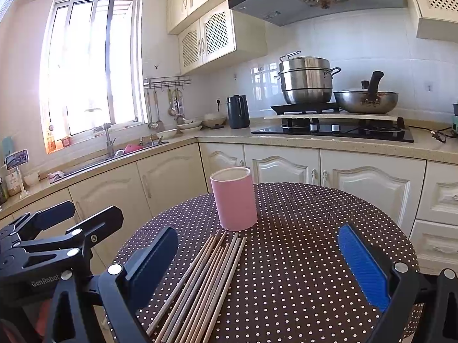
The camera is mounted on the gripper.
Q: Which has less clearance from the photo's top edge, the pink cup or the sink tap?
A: The sink tap
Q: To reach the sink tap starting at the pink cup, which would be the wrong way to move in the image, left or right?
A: Right
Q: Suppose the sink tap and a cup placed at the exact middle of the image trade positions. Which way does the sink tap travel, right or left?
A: Right
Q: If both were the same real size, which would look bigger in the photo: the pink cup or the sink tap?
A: The pink cup
